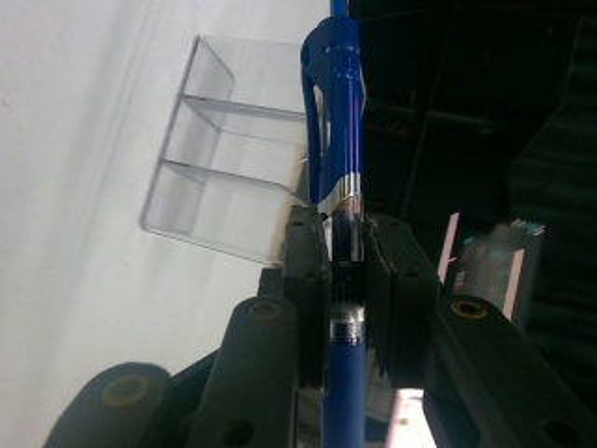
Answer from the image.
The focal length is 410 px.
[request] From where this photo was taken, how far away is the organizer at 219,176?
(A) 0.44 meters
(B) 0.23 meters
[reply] B
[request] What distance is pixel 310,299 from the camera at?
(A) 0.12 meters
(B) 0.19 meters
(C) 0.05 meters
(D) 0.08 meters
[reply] D
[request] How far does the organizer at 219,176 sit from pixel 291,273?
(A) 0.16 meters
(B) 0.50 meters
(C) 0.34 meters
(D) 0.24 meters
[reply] A
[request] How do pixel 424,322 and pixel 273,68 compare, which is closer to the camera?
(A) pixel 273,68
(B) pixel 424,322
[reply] B
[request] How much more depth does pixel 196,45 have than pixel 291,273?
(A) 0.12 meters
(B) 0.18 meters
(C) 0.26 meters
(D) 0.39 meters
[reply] B
